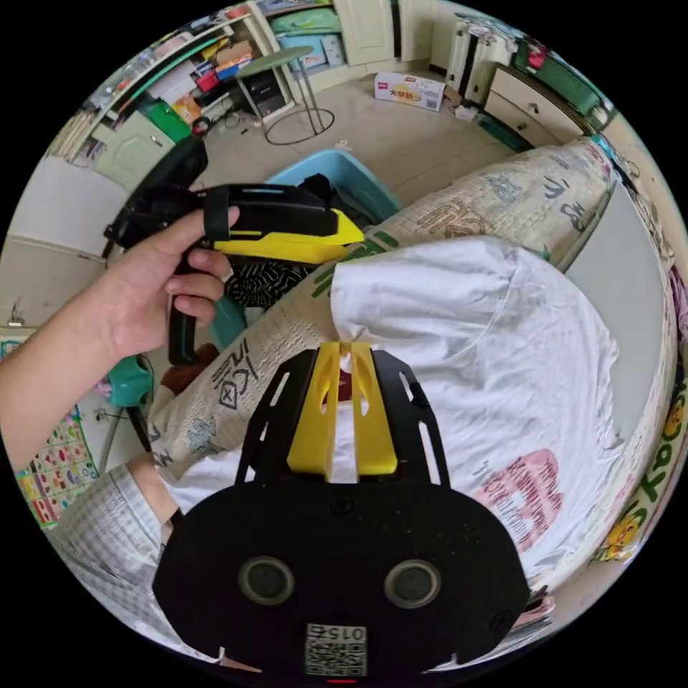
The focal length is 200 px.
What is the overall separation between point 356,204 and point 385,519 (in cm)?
79.5

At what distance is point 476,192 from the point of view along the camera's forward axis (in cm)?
19.4

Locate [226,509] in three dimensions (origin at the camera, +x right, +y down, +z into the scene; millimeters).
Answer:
(-33, 44, 40)

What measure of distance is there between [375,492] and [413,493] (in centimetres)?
1.1

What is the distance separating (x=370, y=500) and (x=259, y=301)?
0.624m

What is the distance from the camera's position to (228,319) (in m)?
0.560

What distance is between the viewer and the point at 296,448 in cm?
6.5

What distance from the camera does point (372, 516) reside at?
42 millimetres

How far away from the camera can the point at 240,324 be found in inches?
23.45

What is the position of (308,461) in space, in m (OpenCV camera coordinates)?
(-0.013, 0.037, 0.061)

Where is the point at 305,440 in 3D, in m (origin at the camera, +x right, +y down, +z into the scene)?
(-0.015, 0.032, 0.068)

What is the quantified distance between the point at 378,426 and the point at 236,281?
68.1 centimetres

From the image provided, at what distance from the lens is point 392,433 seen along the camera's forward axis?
2.76 inches

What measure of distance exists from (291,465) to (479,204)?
332 mm

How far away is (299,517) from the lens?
41mm

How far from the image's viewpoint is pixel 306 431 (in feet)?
0.233

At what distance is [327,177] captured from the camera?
0.575 m

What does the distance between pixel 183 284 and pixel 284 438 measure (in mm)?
155
